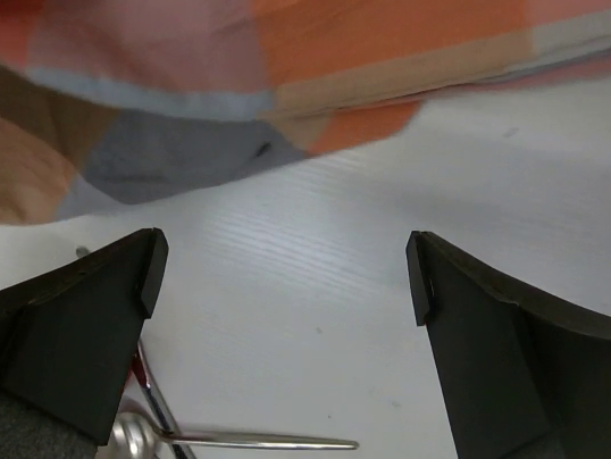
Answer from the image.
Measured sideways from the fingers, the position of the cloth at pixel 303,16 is 0.6 cm to the right.
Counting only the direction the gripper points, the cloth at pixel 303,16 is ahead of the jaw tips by 8.7 cm.
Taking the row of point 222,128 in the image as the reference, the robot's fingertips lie below it.
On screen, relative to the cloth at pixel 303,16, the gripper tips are lower.
